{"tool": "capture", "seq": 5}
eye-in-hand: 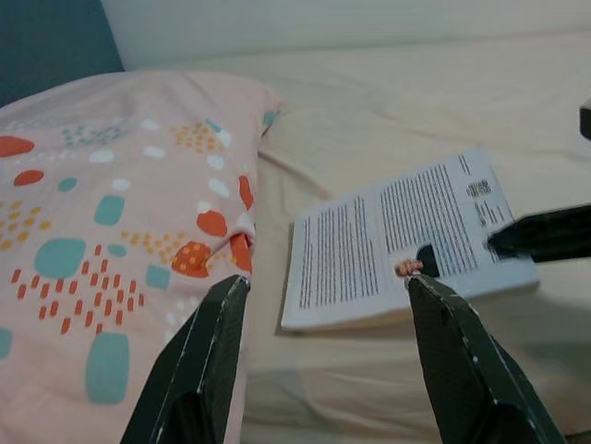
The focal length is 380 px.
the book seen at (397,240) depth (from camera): 36 centimetres
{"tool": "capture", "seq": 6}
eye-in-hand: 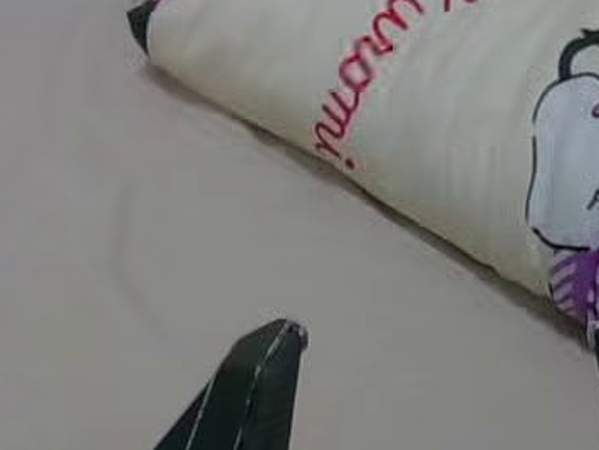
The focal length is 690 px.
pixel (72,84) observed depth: 51 centimetres
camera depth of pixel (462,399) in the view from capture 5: 7 centimetres
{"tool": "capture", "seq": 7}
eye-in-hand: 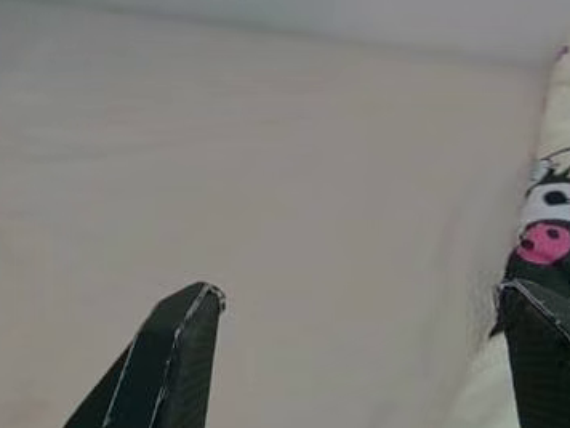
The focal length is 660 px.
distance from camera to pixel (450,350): 46 centimetres
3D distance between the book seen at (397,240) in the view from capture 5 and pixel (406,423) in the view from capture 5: 17 centimetres
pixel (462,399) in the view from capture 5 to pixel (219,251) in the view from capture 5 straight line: 25 centimetres
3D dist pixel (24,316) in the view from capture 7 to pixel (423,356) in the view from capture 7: 29 centimetres
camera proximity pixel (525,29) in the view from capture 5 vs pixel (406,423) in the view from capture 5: pixel (406,423) in the view from capture 5
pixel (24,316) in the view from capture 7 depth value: 50 centimetres
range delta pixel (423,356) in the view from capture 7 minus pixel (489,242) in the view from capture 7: -11 centimetres
